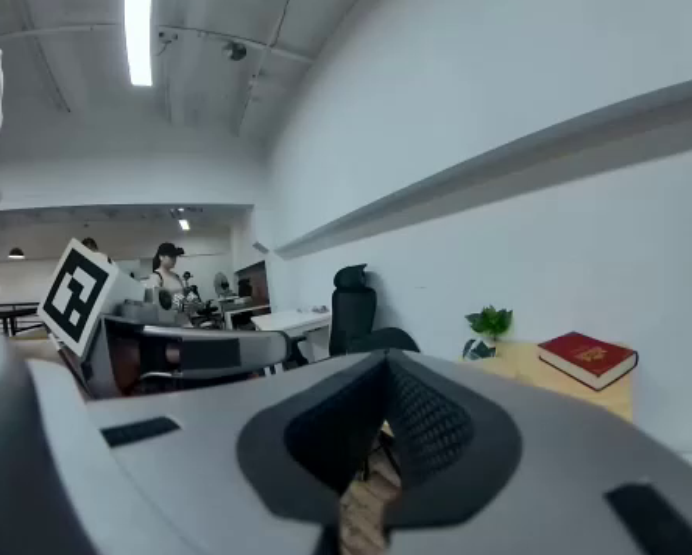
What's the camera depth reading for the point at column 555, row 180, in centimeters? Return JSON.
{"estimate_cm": 58.1}
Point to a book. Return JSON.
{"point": [586, 357]}
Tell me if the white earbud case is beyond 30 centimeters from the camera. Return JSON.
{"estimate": null}
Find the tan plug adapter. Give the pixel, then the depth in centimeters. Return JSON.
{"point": null, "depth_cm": null}
